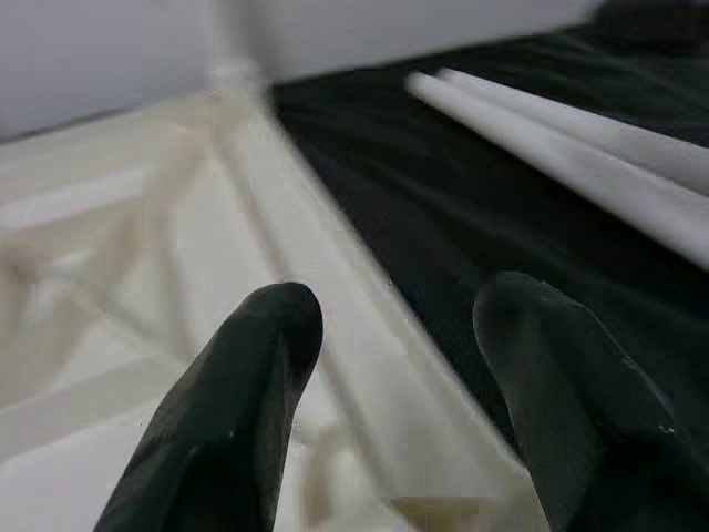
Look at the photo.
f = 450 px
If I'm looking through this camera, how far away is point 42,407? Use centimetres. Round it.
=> 23 cm.
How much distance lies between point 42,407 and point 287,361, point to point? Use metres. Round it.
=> 0.22 m.
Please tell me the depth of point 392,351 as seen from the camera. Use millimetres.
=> 241 mm.
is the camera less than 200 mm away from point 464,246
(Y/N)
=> N.
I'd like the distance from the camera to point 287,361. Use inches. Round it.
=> 3 in.
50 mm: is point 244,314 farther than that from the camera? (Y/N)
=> Y.
